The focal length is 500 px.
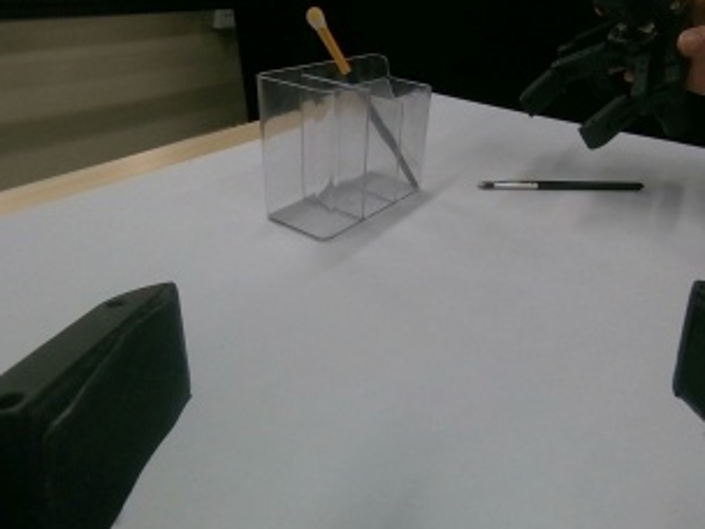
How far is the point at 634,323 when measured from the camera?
0.276m

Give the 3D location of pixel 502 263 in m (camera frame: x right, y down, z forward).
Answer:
(0.099, -0.001, 0.327)

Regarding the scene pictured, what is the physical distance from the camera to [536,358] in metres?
0.249

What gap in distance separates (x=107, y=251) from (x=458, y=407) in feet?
0.778

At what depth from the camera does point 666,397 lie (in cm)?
22.8

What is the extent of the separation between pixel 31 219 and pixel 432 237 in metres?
0.278

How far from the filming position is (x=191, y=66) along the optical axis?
1.631 meters

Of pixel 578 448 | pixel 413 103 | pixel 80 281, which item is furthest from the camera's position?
pixel 413 103

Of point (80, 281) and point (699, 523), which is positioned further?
point (80, 281)

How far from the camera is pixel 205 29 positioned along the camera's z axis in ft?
5.317

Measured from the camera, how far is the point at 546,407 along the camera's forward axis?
0.728ft

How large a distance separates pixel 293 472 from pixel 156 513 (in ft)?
0.159

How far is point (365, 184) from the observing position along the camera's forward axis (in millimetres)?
354

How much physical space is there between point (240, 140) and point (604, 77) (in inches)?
14.95

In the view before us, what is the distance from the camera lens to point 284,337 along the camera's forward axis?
0.258 metres

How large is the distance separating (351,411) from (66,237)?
23.7 cm

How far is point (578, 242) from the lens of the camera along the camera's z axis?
356 millimetres

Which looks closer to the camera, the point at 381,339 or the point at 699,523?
the point at 699,523

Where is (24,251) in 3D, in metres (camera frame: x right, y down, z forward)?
(-0.204, -0.008, 0.321)

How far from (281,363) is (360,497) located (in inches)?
3.15

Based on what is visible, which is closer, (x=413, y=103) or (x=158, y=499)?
(x=158, y=499)

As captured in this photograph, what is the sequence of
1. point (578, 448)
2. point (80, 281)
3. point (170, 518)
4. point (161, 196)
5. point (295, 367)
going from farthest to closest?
point (161, 196) > point (80, 281) > point (295, 367) > point (578, 448) > point (170, 518)

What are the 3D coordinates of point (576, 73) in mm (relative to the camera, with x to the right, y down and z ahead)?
(199, -170, 434)
